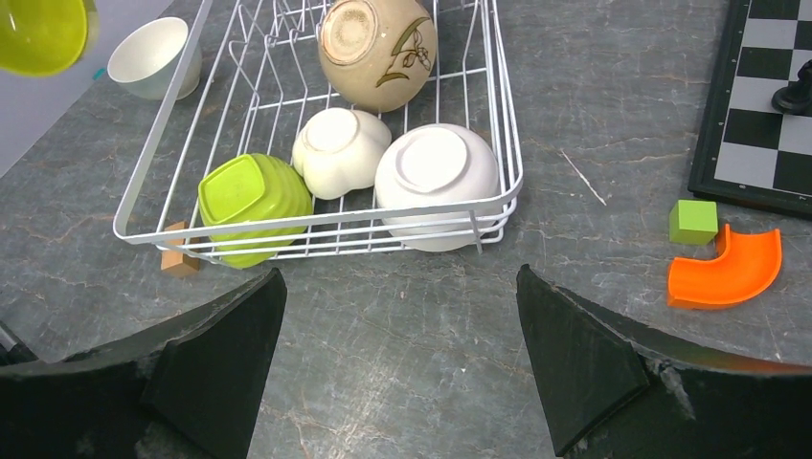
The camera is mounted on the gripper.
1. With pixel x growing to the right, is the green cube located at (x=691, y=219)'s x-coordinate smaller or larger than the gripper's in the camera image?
larger
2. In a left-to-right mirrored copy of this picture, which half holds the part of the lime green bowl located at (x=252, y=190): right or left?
right
